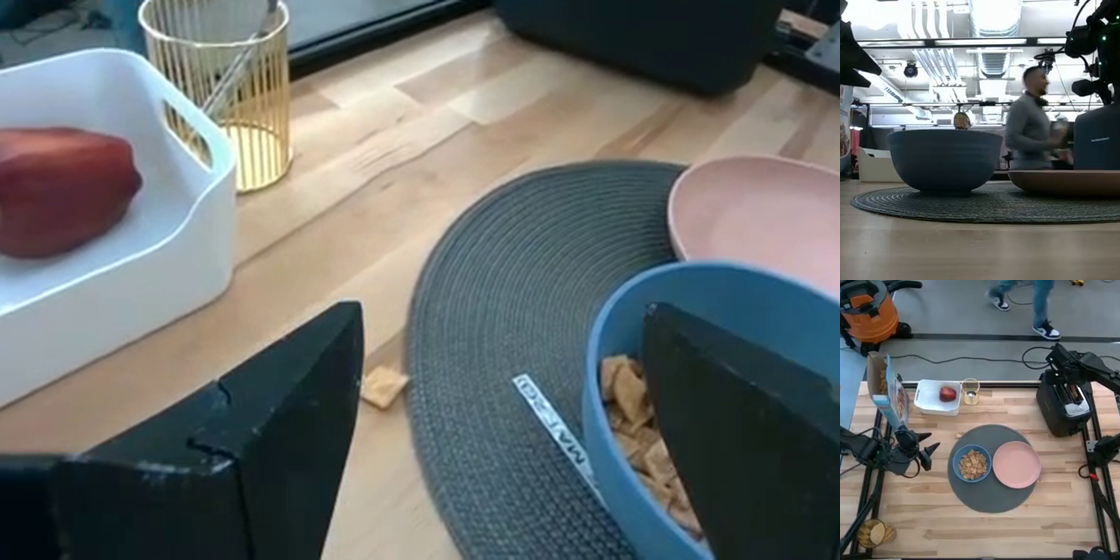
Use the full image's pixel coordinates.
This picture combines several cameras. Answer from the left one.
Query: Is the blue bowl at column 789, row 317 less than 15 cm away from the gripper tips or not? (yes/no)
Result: no
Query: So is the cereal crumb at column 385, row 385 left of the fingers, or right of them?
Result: left
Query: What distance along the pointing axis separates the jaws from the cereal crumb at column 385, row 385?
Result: 0.155 m
